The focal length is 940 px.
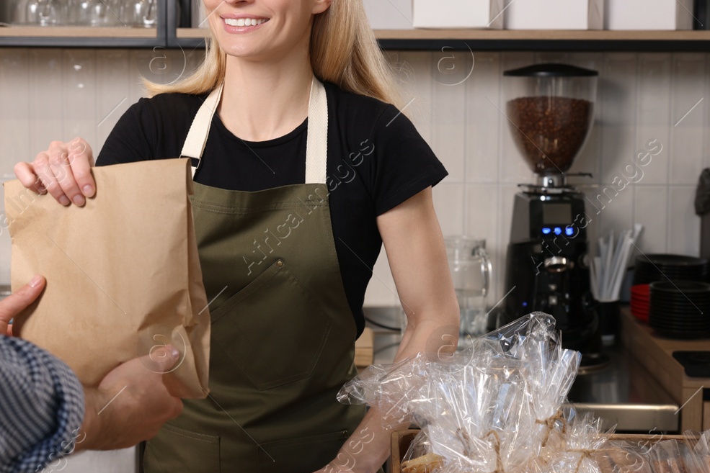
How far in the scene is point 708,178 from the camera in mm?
2618

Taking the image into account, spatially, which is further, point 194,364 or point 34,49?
point 34,49

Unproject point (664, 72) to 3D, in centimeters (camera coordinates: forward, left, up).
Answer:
(265, -86, 46)

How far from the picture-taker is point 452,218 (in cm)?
270

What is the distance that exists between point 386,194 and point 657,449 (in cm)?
62

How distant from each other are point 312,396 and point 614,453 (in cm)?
66

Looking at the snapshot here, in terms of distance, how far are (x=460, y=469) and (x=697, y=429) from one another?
1388mm

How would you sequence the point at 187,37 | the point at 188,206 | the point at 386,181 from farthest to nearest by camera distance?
the point at 187,37, the point at 386,181, the point at 188,206

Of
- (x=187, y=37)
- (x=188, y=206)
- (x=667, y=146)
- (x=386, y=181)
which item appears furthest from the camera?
(x=667, y=146)

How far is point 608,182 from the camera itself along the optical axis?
2680mm

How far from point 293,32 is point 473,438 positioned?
0.76 m

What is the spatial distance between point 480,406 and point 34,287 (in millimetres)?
465

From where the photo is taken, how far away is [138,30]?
229 centimetres

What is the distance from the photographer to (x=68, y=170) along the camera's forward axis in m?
0.97

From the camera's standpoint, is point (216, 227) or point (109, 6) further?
point (109, 6)

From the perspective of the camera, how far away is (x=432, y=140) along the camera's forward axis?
267cm

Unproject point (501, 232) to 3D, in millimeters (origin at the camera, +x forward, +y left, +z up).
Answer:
(2710, -415, 11)

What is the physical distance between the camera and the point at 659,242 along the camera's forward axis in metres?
2.71

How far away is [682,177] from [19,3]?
187 centimetres

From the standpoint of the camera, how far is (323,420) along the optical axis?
1.53 meters

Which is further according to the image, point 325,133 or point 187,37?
point 187,37

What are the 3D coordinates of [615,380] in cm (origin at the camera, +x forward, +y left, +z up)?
(231, -62, -34)

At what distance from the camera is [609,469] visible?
953 mm
